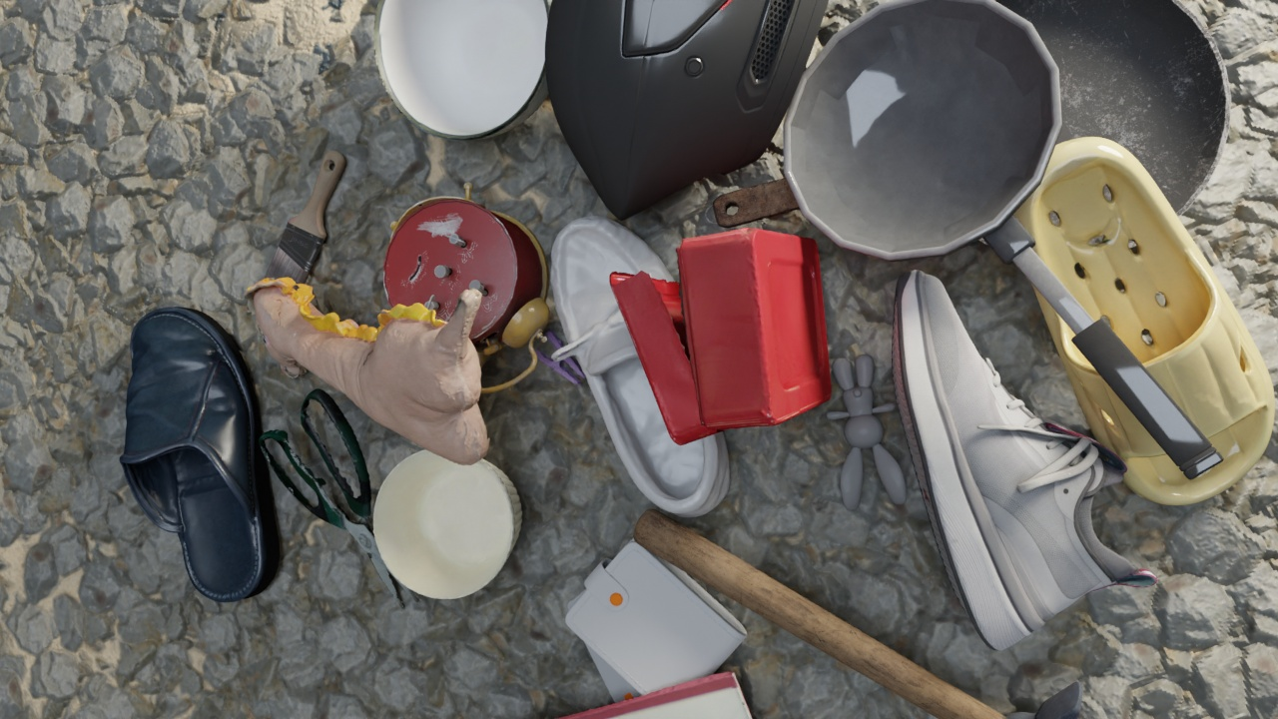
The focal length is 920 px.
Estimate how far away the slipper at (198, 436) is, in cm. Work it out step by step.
Edges: (170, 308), (215, 601)
True size across the view: about 25.0 cm
Size in pixels = sqrt((215 - 170)^2 + (601 - 308)^2) = 296 px
Depth = focal length * true size / size in pixels = 920 * 25.0 / 296 = 77.7 cm
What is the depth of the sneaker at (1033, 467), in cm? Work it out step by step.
Edges: (914, 271), (1027, 637)
True size across the view: about 25.9 cm
Size in pixels = sqrt((1027 - 914)^2 + (637 - 271)^2) = 383 px
Depth = focal length * true size / size in pixels = 920 * 25.9 / 383 = 62.2 cm
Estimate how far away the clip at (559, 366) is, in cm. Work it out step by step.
Edges: (539, 333), (579, 384)
True size across the view: about 5.2 cm
Size in pixels = sqrt((579 - 539)^2 + (384 - 333)^2) = 65 px
Depth = focal length * true size / size in pixels = 920 * 5.2 / 65 = 73.6 cm
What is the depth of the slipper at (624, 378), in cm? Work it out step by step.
Edges: (582, 217), (681, 516)
True size across the view: about 24.0 cm
Size in pixels = sqrt((681 - 582)^2 + (516 - 217)^2) = 315 px
Depth = focal length * true size / size in pixels = 920 * 24.0 / 315 = 70.1 cm
